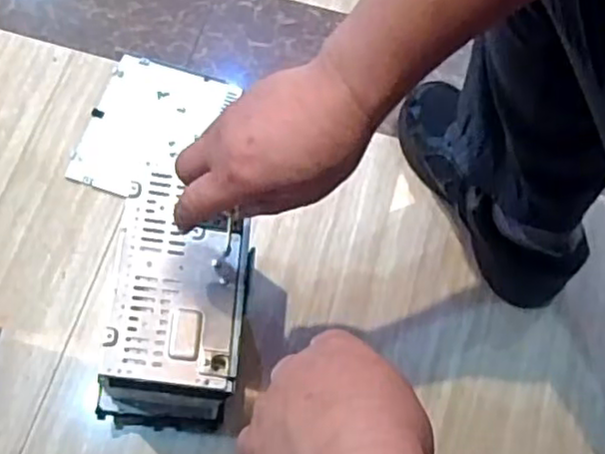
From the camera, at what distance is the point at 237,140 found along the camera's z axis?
38.0 cm

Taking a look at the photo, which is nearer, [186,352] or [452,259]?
[186,352]

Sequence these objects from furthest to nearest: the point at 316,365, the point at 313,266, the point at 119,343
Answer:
the point at 313,266 → the point at 119,343 → the point at 316,365

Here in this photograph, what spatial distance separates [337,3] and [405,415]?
2.234 feet

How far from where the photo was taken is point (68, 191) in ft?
2.43

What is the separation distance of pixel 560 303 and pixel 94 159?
0.53 m

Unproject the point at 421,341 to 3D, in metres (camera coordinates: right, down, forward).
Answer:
(0.121, 0.119, 0.702)

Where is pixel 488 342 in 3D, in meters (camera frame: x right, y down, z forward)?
(0.188, 0.119, 0.707)

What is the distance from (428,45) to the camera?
0.35 m

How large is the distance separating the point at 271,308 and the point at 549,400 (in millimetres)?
289

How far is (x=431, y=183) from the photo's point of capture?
75.6cm

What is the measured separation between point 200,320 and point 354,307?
24.6 cm

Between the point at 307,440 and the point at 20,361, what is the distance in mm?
493

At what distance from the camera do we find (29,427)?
650 millimetres

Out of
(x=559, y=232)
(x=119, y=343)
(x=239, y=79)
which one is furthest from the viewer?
(x=239, y=79)

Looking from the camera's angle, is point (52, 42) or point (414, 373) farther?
point (52, 42)

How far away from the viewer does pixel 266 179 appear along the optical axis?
15.22 inches

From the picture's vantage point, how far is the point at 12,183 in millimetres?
742

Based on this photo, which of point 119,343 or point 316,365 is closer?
point 316,365

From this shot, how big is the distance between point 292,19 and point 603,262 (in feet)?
1.49

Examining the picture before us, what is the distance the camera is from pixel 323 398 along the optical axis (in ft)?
0.98

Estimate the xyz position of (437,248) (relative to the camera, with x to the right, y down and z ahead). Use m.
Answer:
(0.144, 0.024, 0.742)

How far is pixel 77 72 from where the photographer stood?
2.637 ft
